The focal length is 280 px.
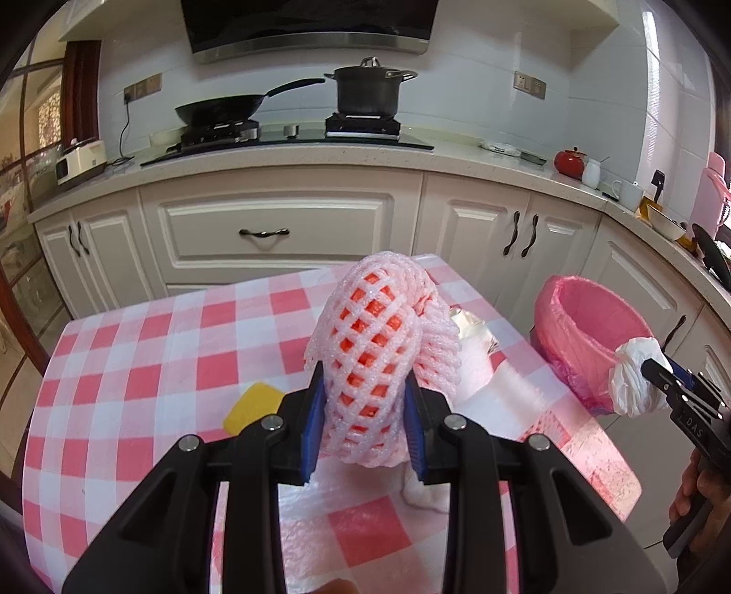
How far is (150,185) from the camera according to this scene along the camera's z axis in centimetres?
52.6

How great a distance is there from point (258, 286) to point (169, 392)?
23.4cm

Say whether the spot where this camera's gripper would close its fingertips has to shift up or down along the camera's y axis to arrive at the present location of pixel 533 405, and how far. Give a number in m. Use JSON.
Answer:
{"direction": "down", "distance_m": 0.038}

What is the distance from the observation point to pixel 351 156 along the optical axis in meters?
0.523

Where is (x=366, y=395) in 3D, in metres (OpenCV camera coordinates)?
(0.001, 0.038, 0.108)

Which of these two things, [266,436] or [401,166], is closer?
[266,436]

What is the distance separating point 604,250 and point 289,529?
3.201 feet

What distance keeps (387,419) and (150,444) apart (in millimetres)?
285

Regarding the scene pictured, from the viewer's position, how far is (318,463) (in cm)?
23.4

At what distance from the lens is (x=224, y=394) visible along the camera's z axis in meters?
0.284

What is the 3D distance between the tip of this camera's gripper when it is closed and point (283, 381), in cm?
21.0

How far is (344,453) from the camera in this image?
11.7 cm

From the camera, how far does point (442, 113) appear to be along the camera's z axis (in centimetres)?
94.2

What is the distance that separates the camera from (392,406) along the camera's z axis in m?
0.111

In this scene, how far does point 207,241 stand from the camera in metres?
0.651

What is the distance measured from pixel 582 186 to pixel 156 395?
1.130 m

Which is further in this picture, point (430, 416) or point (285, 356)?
point (285, 356)

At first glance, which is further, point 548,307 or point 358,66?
point 358,66

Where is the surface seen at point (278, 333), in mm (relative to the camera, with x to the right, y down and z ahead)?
(-117, 45, 370)

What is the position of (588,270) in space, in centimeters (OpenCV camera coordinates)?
(72.5, -9.7, 69.4)

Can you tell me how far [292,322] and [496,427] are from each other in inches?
11.81

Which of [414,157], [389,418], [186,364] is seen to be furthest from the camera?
[414,157]

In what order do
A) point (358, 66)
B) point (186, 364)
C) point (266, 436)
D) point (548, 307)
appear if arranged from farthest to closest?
point (358, 66)
point (548, 307)
point (186, 364)
point (266, 436)

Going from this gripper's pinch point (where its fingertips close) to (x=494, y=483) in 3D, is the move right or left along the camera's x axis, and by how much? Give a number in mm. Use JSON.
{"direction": "right", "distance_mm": 31}

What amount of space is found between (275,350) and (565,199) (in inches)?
30.98

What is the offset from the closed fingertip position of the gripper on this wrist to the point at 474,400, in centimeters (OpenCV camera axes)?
(8.3, 4.0, 6.1)

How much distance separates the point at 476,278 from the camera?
0.756m
